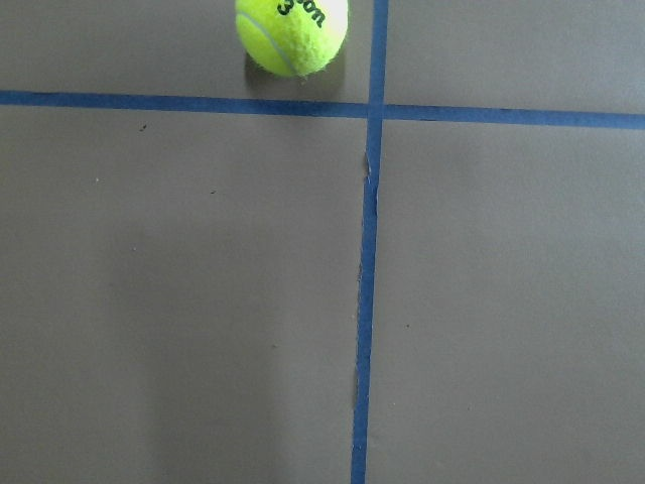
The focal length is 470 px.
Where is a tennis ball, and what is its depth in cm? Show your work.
Location: (292, 37)
Endpoints: (240, 38), (343, 38)
Span in pixels = 343 - 240 = 103 px
Actual span ≈ 6.1 cm
Distance = focal length × actual span / span in pixels = 470 × 6.1 / 103 = 27.8 cm
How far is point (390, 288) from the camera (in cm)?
32.5
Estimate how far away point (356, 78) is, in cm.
32.0
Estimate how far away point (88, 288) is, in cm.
32.9
